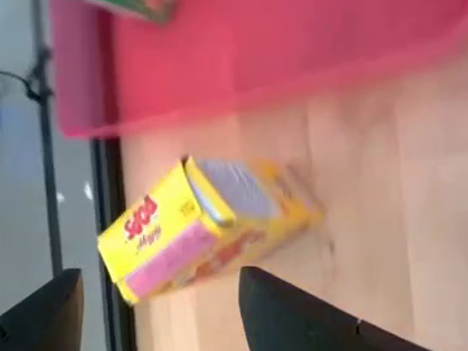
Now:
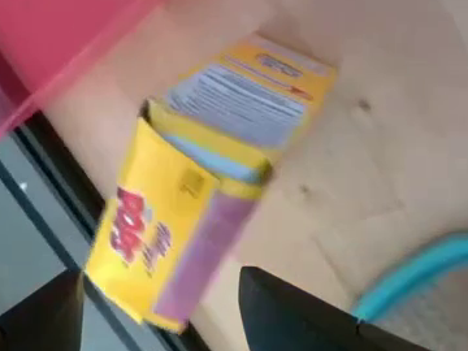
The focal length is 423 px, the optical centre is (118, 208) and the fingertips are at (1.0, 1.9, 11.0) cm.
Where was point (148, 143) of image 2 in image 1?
[177, 178]
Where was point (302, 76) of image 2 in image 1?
[292, 199]
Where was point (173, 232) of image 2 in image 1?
[163, 233]
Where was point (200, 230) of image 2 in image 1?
[178, 239]
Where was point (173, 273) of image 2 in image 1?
[150, 259]
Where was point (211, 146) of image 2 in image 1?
[208, 195]
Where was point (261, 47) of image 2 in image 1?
[283, 173]
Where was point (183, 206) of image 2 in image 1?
[176, 220]
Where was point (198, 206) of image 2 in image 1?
[184, 222]
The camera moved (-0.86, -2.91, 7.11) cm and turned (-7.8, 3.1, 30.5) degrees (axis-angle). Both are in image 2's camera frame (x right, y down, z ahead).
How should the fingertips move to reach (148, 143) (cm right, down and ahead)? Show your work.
Same point in image 1: (177, 178)
Lens distortion: small
With the camera's turn undone = (177, 178) rotated by (7.8, -3.1, -30.5) degrees = (117, 102)
Shift in y = 102 − 143 = -41 px
Pixels from centre = 102 − 208 = -106 px
Depth = (focal length × move down − pixels from centre × move ahead) / shift = (423 × (-2.91) − (-106) × 7.11) / (-41) = (-1230.93 − (-753.66)) / (-41) = -477.27 / (-41) = 11.6 cm
Right of the camera = (x − centre x) × depth / focal length = (148 − 118) × 11.6 / 423 = 0.8 cm
Down from the camera = (y − centre y) × depth / focal length = (143 − 208) × 11.6 / 423 = -1.8 cm
From the fingertips = (right, down, depth) − fingertips = (0.8, -1.8, 11.6) − (1.0, 1.9, 11.0) = (-0.2, -3.7, 0.6) cm
If I closed now, would that point be between the fingertips? no
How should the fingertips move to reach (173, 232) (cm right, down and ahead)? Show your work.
Same point in image 1: (163, 233)
Lens distortion: small
With the camera's turn undone = (163, 233) rotated by (7.8, -3.1, -30.5) degrees = (133, 158)
Shift in y = 158 − 232 = -74 px
Pixels from centre = 158 − 208 = -50 px
Depth = (focal length × move down − pixels from centre × move ahead) / shift = (423 × (-2.91) − (-50) × 7.11) / (-74) = (-1230.93 − (-355.5)) / (-74) = -875.43 / (-74) = 11.8 cm
Right of the camera = (x − centre x) × depth / focal length = (173 − 118) × 11.8 / 423 = 1.5 cm
Down from the camera = (y − centre y) × depth / focal length = (232 − 208) × 11.8 / 423 = 0.7 cm
From the fingertips = (right, down, depth) − fingertips = (1.5, 0.7, 11.8) − (1.0, 1.9, 11.0) = (0.5, -1.2, 0.8) cm
If I closed now, would that point be between the fingertips? maybe
